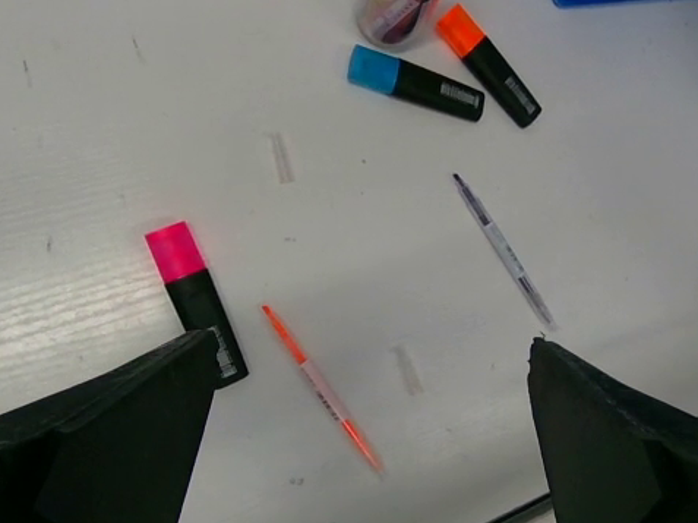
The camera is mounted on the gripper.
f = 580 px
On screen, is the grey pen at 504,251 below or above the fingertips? Above.
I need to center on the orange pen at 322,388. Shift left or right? Left.
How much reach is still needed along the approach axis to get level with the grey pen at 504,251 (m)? 0.219 meters.
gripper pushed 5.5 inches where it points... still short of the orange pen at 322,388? Nope.
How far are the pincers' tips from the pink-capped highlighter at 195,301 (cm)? 23.1 centimeters.
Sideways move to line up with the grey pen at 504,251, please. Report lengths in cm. Right by 9.0 centimeters.
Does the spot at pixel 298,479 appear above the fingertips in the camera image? Nope.
